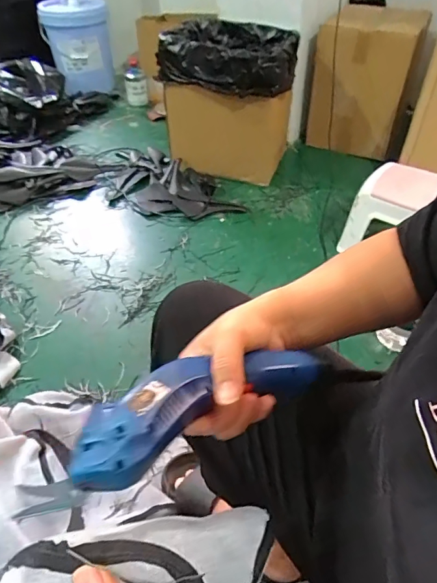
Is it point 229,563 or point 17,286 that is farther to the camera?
point 17,286

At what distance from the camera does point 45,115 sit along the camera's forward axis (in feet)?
5.740

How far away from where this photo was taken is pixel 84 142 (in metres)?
1.716

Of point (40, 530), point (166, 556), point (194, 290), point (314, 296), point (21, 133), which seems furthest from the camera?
point (21, 133)

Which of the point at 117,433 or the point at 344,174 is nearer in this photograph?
the point at 117,433

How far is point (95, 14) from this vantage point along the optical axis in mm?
2045

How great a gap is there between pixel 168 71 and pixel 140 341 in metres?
0.856

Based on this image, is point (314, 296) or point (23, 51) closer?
point (314, 296)

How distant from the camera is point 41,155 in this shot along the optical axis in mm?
1498

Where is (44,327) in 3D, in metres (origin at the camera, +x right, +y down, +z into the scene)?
(-0.419, 0.087, 1.030)

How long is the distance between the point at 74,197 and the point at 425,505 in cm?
141.6

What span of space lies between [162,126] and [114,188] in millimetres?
532

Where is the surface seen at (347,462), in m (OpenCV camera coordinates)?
(0.105, 0.139, 0.346)

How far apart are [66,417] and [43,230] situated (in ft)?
2.243

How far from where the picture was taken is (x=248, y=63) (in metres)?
1.240

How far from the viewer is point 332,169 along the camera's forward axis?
4.913ft

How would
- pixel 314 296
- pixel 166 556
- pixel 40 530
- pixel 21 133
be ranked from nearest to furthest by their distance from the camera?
pixel 166 556
pixel 314 296
pixel 40 530
pixel 21 133

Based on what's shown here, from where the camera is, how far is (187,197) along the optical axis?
141.5 cm

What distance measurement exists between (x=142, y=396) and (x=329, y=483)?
0.609ft

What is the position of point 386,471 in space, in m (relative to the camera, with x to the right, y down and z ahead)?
(0.105, 0.112, 0.266)

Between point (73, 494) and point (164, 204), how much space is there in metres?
1.234

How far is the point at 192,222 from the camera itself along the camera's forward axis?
132.9 cm

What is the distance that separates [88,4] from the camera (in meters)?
1.985
